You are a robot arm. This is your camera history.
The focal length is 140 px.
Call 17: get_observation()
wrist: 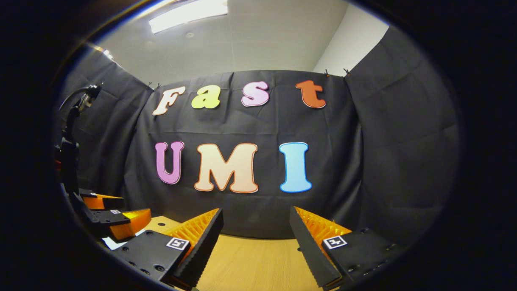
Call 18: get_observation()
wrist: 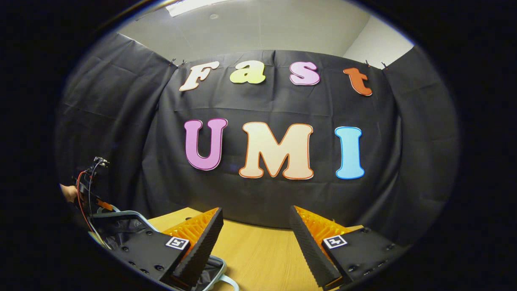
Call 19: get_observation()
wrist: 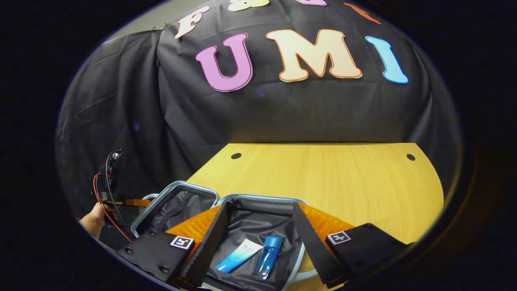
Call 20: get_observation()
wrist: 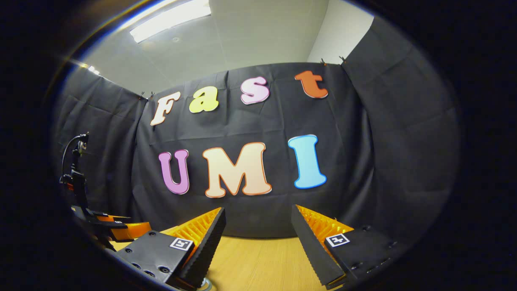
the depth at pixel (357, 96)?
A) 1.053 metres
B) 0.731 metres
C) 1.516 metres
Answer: B
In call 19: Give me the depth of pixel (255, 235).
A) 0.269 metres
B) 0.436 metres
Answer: A
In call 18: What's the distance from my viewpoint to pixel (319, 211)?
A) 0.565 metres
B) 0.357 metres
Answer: A
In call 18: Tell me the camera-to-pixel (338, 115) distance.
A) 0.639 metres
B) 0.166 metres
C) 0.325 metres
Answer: A
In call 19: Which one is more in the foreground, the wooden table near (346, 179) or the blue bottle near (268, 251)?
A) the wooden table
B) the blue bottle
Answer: B
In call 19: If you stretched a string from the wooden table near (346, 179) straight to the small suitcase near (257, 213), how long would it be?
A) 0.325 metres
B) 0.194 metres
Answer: A
